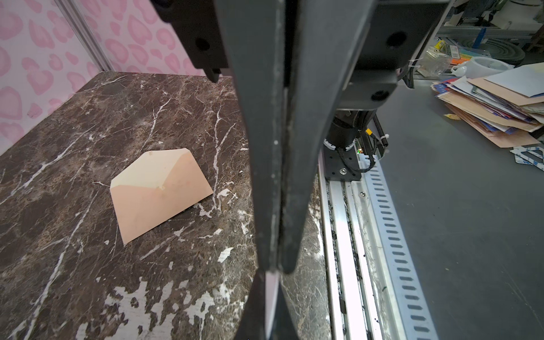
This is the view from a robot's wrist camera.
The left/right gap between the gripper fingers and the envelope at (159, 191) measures 7.4 in to the left.
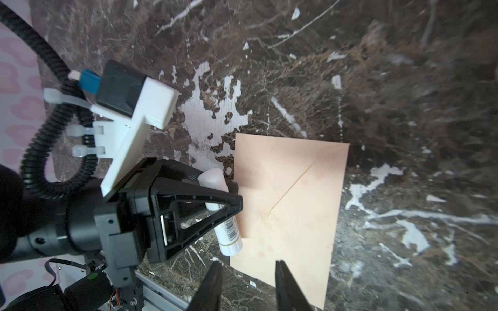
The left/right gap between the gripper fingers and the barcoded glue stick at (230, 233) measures 0.6 in to the left.
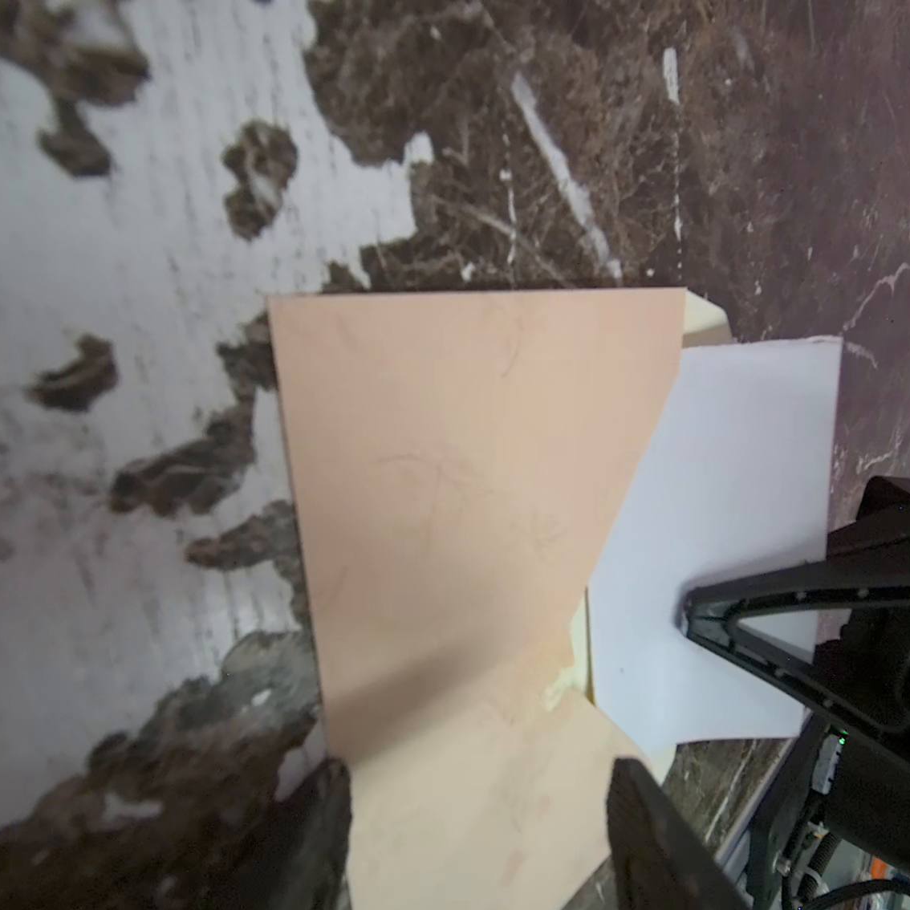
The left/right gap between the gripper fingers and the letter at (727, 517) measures 3.0 in to the right.
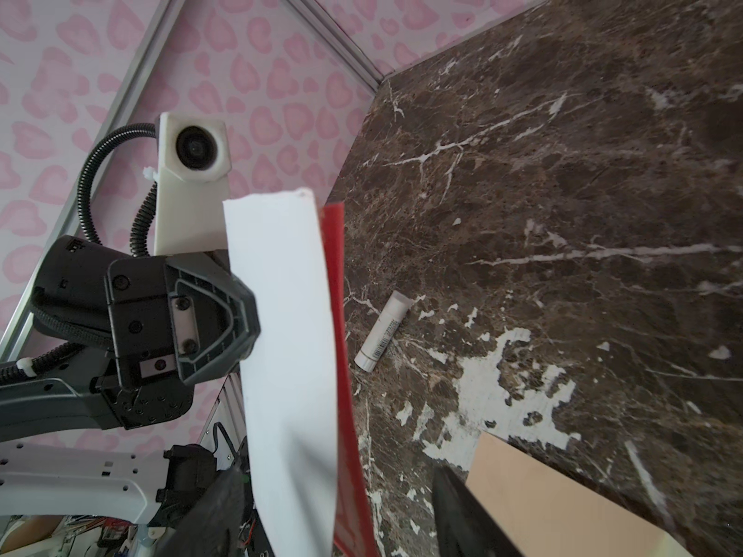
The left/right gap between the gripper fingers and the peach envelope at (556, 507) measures 5.9 in to the right.
